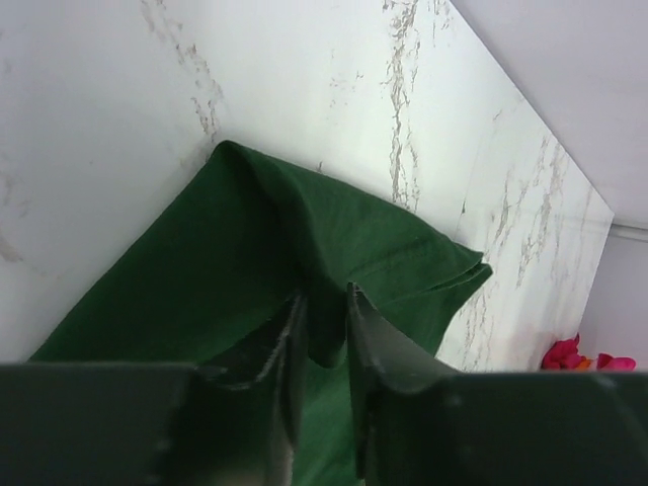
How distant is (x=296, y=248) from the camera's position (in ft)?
0.462

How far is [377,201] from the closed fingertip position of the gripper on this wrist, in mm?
51

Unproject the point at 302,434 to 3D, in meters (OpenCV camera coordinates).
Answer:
(-0.013, 0.087, 0.180)

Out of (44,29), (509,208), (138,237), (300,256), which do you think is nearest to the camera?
(44,29)

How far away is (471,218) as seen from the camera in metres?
0.262

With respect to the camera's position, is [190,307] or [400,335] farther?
[190,307]

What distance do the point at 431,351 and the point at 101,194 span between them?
203 millimetres

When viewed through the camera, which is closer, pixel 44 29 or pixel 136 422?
pixel 136 422

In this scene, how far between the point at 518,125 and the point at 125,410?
0.310m

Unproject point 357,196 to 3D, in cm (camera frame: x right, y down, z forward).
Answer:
(1.2, -2.0, 16.5)

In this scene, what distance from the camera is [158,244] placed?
112 millimetres

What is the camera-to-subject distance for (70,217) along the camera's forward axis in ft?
0.325

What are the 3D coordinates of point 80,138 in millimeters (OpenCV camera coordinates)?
(-61, -26, 97)

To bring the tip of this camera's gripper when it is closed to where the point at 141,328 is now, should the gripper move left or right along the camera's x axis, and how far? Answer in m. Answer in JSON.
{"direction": "left", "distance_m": 0.052}

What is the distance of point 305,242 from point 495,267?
22.6 cm

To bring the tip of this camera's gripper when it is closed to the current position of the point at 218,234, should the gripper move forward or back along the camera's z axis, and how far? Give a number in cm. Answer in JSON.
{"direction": "back", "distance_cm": 2.5}

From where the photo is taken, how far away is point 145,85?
0.104 metres

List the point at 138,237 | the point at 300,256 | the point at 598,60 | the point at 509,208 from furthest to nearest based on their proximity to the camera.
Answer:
1. the point at 509,208
2. the point at 598,60
3. the point at 300,256
4. the point at 138,237

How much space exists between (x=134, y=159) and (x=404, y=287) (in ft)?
0.453

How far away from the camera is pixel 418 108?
0.632 ft

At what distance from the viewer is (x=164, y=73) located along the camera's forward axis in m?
0.107

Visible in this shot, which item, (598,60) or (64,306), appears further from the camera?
(598,60)

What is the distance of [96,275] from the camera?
0.107 metres

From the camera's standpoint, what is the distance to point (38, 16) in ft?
0.282

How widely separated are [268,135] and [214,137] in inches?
0.81

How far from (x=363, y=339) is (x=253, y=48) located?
0.095 m

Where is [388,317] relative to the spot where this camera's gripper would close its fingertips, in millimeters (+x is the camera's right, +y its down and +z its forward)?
(31, 18, 52)
